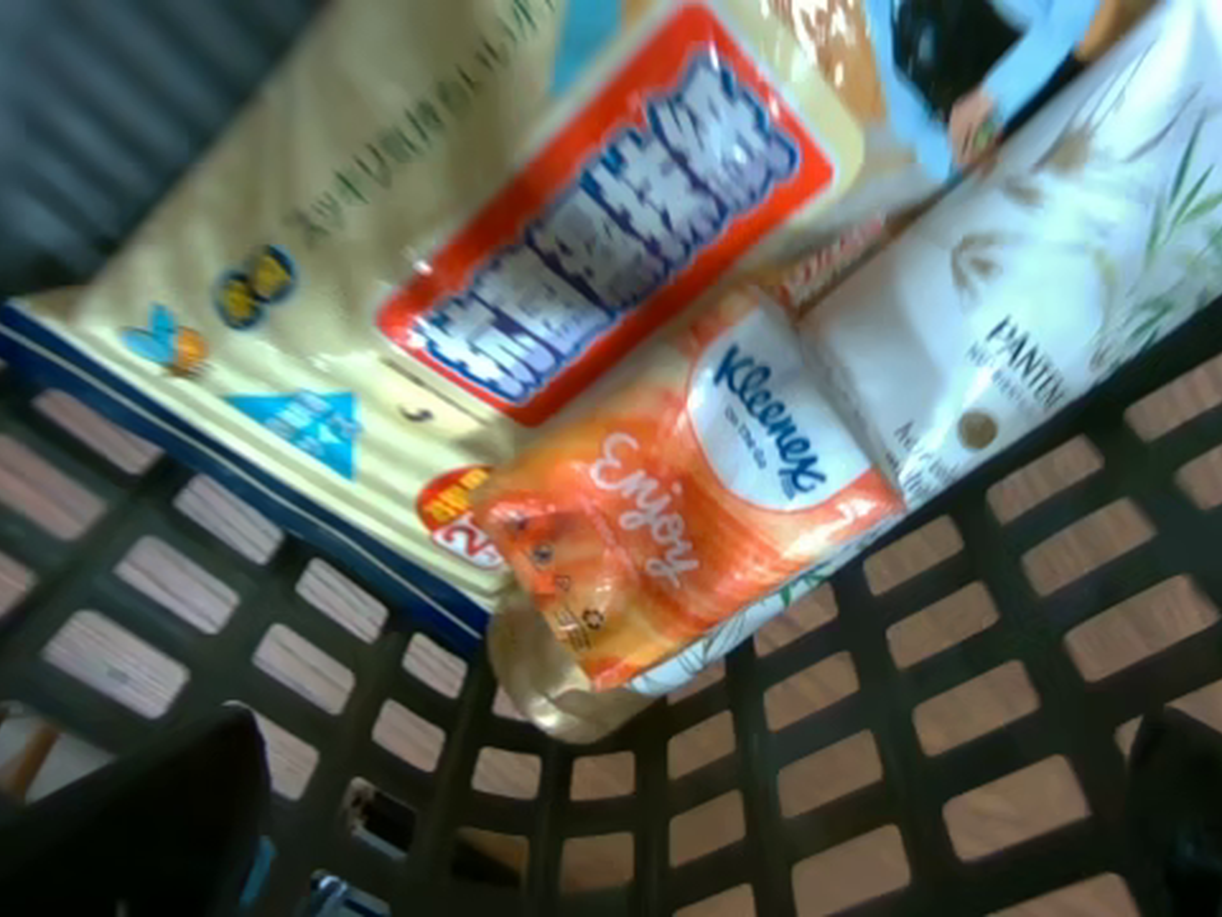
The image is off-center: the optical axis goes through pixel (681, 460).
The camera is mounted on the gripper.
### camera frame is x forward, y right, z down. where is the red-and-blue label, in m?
(0.152, 0.001, -0.054)

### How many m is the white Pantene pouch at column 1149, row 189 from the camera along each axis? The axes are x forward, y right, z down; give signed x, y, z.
(0.164, 0.094, -0.054)

